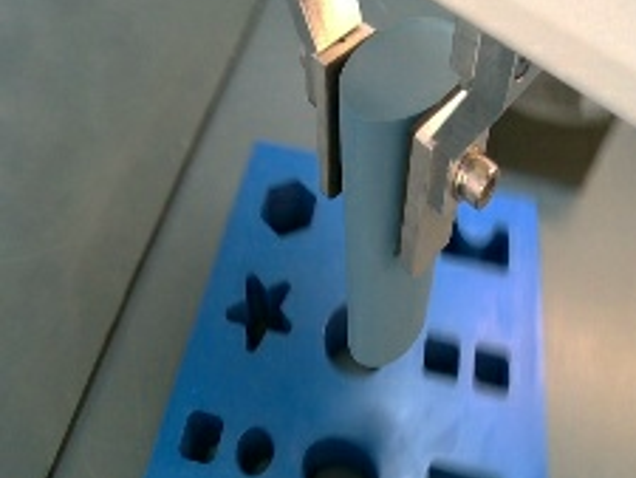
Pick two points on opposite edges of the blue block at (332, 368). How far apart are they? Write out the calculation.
True size ≈ 22.3 cm
Edge pixels: (197, 331), (542, 427)
Size in pixels = √((542 − 197)² + (427 − 331)²) = 358 px
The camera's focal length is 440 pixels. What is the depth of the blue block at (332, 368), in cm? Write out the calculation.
Distance from the camera = focal length × true size ÷ size in pixels = 440 × 22.3 ÷ 358 = 27.4 cm
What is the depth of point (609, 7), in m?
0.06
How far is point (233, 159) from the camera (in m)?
0.42
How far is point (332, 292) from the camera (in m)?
0.30
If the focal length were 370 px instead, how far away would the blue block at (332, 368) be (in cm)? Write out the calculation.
Distance from the camera = focal length × true size ÷ size in pixels = 370 × 22.3 ÷ 358 = 23.0 cm
